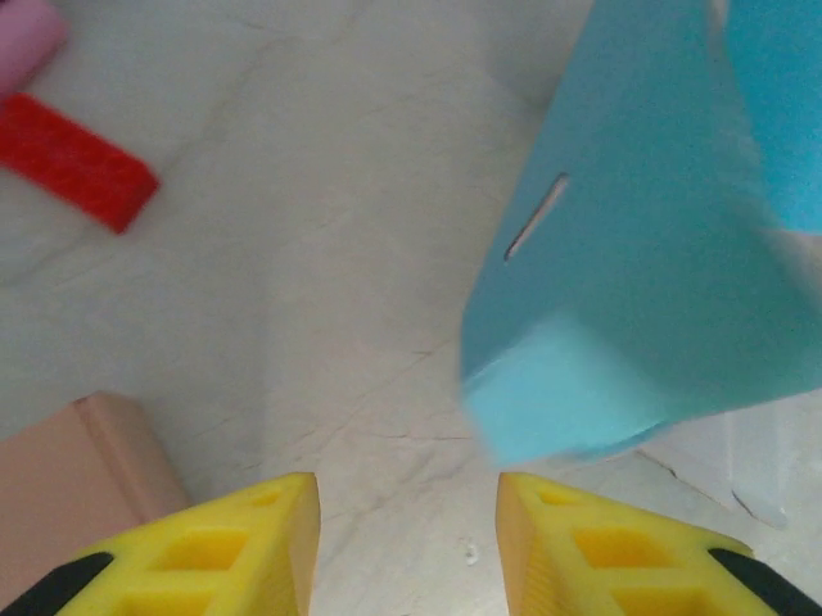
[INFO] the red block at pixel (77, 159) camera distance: 0.212 metres
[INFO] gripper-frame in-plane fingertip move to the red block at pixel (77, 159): 0.139 metres to the left; 0.037 metres up
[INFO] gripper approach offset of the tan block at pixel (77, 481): 0.058 metres
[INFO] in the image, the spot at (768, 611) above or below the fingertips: below
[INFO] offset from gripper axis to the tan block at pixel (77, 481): 0.110 metres to the left; 0.053 metres down
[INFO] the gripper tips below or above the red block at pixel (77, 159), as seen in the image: below
